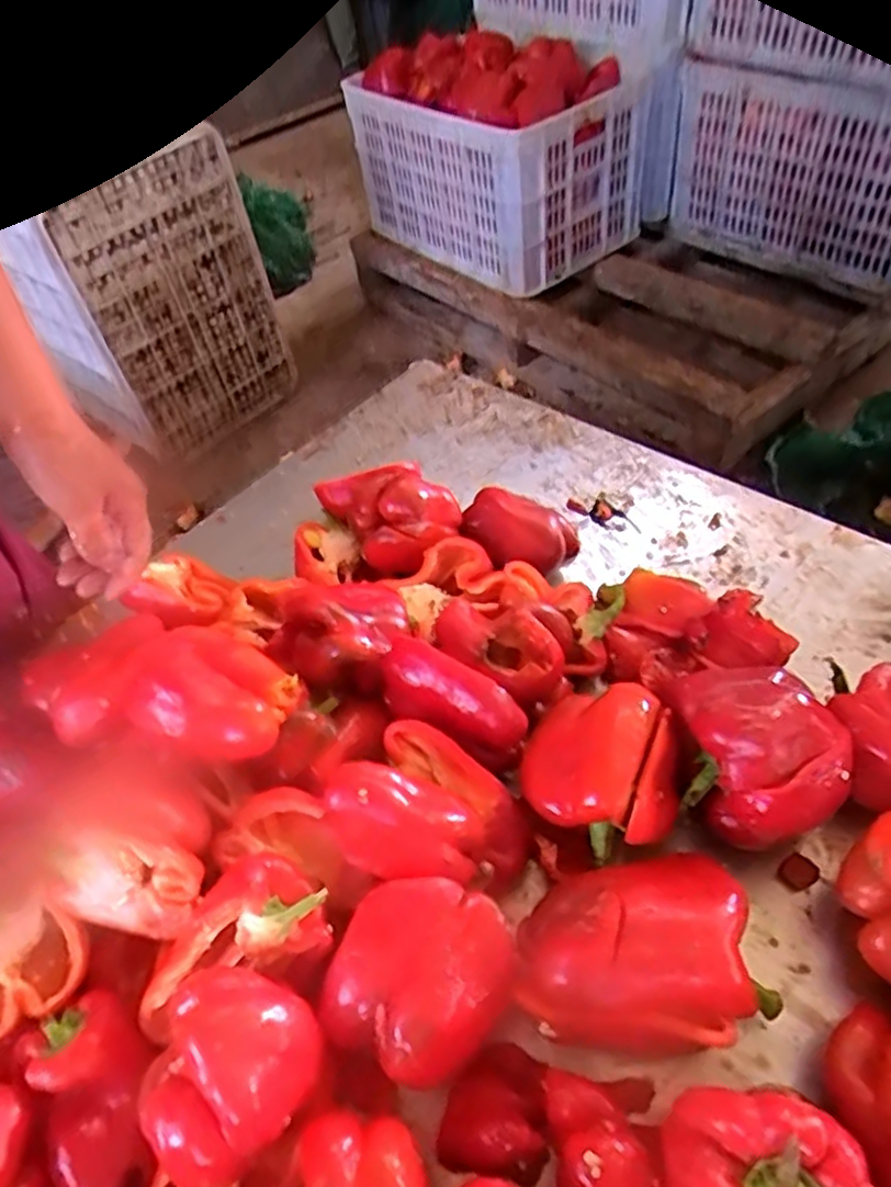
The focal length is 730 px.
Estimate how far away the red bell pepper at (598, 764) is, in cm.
48.0
